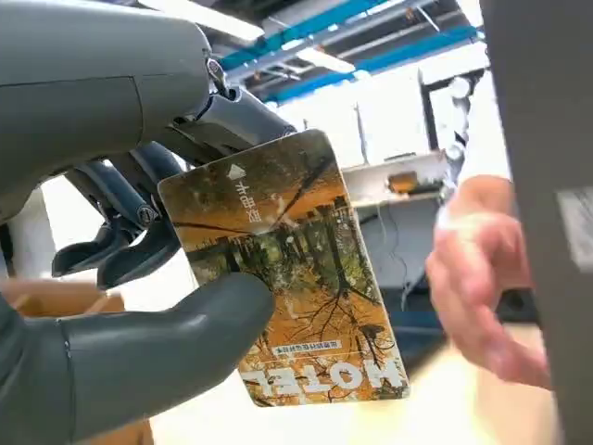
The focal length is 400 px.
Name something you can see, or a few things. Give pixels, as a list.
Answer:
- hotel key card (291, 270)

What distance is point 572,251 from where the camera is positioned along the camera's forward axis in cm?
15.2

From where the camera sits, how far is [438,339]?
1.327ft

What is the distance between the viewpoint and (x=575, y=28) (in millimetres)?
130

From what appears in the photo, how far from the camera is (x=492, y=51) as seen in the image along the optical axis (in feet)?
0.47

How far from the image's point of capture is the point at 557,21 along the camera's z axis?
131 millimetres

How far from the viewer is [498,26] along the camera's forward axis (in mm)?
139

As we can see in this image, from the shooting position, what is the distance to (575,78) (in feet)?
0.44
